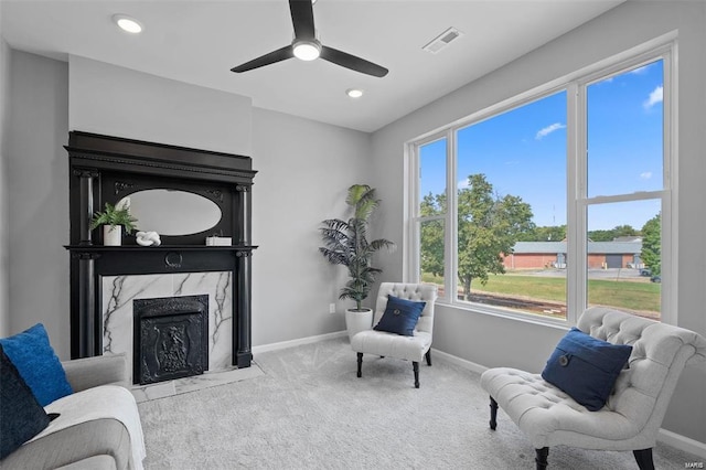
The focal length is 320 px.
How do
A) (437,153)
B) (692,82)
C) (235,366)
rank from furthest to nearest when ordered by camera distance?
(437,153) → (235,366) → (692,82)

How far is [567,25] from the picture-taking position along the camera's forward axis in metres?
2.48

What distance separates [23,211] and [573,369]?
4.35 m

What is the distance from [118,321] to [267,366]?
4.75 feet

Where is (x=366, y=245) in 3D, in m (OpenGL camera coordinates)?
(0.19, -0.14, -4.37)

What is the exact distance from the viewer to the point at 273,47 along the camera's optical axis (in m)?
2.76

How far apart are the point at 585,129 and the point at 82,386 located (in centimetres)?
391

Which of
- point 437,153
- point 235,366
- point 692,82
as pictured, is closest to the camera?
point 692,82

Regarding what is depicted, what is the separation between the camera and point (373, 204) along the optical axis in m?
4.42

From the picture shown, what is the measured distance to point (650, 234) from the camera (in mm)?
2230

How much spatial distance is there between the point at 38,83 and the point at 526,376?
182 inches

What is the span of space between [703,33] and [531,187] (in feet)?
4.60

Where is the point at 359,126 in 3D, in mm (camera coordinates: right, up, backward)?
(87, 1560, -4617)

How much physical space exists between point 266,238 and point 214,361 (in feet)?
4.81

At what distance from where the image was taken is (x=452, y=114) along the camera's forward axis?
3.56m

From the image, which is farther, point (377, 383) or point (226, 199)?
point (226, 199)

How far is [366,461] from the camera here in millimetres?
1899

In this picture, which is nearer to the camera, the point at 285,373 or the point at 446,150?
the point at 285,373

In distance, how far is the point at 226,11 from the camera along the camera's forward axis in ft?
7.57

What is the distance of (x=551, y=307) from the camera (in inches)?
111

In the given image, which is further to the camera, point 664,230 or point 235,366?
point 235,366

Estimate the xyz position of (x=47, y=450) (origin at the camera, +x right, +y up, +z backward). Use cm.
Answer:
(-115, -81, -121)

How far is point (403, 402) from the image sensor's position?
262 centimetres
